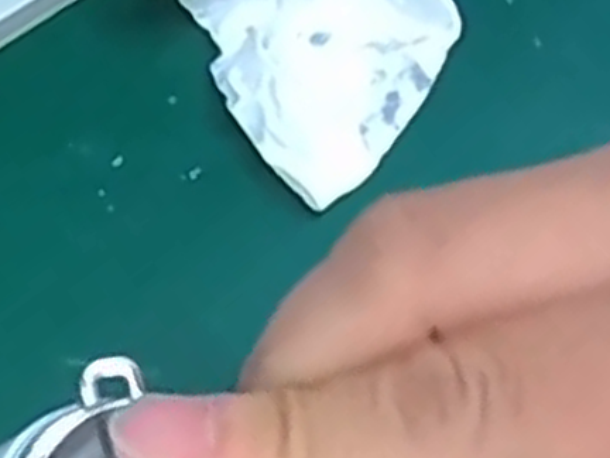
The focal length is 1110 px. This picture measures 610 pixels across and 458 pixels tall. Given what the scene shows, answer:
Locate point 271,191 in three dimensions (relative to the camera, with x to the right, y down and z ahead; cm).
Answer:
(-0.9, -1.0, 29.9)

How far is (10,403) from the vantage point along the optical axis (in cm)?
27.8

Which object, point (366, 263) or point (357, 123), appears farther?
point (357, 123)

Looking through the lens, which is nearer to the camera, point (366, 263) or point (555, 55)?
point (366, 263)

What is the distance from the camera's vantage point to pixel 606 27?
12.68 inches

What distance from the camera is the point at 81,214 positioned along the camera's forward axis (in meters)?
0.299

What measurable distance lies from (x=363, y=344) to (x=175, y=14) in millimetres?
198

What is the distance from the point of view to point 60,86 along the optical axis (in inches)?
12.29

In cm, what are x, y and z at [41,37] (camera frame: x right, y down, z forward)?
(-7.7, -5.6, 31.8)

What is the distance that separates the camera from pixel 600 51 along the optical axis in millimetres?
319

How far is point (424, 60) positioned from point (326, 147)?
0.126 ft

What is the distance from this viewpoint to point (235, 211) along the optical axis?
0.296 metres

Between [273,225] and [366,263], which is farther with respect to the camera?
[273,225]

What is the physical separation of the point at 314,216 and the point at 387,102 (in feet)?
0.130

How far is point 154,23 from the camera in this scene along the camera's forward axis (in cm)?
31.9

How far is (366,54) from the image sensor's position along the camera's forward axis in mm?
311

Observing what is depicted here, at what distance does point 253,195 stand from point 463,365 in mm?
169

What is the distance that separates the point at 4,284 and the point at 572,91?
166 mm

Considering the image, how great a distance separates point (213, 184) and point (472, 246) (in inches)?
6.55

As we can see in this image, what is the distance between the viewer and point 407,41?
0.311m

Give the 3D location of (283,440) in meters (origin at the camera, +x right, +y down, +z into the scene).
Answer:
(-0.003, 0.026, 0.137)
